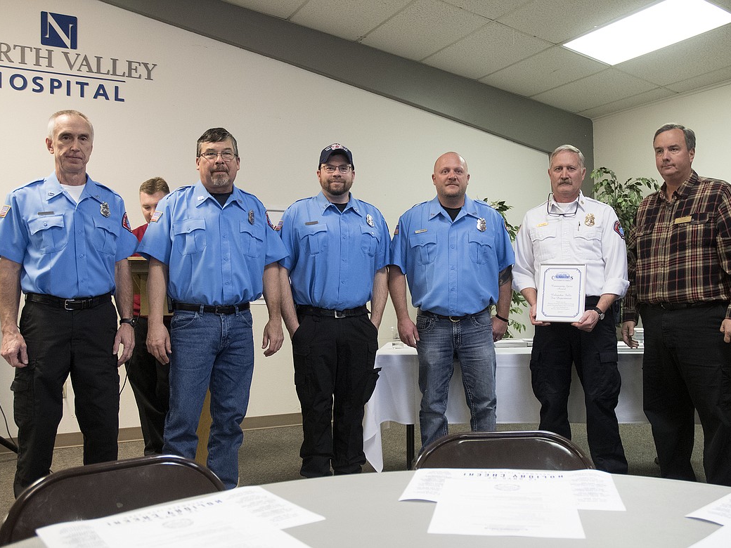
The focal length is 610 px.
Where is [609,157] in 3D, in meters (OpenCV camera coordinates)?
(2.64, -1.26, 6.60)

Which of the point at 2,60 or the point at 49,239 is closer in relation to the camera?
the point at 49,239

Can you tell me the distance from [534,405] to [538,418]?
8 centimetres

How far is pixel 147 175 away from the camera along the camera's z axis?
14.6 feet

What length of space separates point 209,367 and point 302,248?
708 millimetres

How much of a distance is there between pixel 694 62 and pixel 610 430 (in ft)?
12.4

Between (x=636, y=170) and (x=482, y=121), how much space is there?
5.58ft

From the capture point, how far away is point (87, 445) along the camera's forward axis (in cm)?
239

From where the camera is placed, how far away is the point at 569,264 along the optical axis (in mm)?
2914

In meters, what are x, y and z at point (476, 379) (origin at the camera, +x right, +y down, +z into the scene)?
(0.53, 0.50, 2.93)

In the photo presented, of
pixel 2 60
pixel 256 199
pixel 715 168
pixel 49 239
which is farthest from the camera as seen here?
pixel 715 168

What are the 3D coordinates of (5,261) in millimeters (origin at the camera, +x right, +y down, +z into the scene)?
(-1342, -49, 2332)

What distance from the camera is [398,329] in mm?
3028

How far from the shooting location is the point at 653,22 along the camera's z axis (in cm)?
454

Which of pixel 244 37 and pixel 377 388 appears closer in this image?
pixel 377 388

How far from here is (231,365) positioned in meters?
2.59

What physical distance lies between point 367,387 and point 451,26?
10.4 feet

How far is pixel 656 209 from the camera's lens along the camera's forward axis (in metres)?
2.98

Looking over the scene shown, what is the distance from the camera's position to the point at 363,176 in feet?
17.6

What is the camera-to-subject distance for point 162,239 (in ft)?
8.36

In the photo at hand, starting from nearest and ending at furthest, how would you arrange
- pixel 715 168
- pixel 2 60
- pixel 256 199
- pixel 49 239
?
pixel 49 239 → pixel 256 199 → pixel 2 60 → pixel 715 168

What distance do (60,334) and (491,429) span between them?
193cm

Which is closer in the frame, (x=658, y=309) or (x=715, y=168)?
(x=658, y=309)
